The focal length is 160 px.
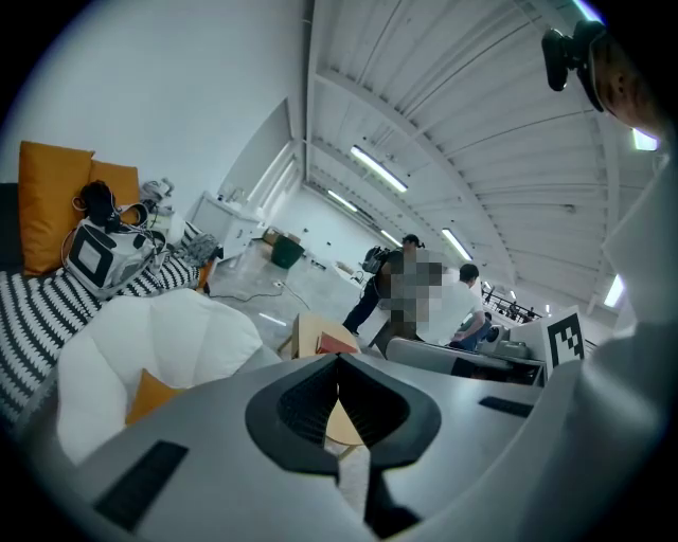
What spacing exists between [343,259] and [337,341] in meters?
3.875

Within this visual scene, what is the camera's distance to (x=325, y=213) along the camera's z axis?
15.107 feet

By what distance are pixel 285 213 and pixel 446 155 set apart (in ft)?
13.771

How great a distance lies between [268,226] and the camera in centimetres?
464.3

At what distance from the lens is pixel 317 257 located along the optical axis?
4.675 meters

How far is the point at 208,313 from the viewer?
0.511 meters

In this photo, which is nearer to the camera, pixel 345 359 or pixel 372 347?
pixel 345 359

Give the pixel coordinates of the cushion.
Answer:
(155,395)

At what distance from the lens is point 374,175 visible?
10.898ft

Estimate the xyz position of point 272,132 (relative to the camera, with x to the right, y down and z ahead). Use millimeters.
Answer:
(-1020, -2155, 1940)

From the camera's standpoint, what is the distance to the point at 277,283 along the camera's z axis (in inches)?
99.29

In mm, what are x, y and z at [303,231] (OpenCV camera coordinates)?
(-1025, -1156, 4614)

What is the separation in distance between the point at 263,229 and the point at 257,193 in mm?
1704

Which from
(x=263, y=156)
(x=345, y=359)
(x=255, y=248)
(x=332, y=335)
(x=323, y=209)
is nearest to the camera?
(x=345, y=359)

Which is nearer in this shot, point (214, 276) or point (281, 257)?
point (214, 276)

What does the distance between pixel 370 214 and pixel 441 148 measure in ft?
9.912

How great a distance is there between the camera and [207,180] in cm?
125.1

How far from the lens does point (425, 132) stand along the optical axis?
5.069 ft
